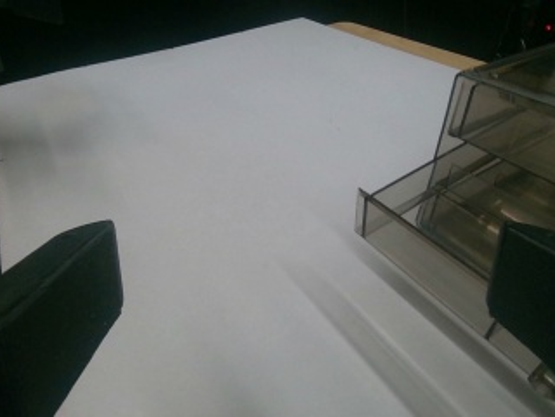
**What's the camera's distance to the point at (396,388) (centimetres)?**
approx. 17.5 cm

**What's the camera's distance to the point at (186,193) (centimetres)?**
approx. 29.0 cm

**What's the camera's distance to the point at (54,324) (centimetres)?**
approx. 6.2 cm

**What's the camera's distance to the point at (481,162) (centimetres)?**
approx. 20.2 cm

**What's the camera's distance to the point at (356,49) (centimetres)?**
approx. 53.2 cm

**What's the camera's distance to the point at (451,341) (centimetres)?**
approx. 19.2 cm

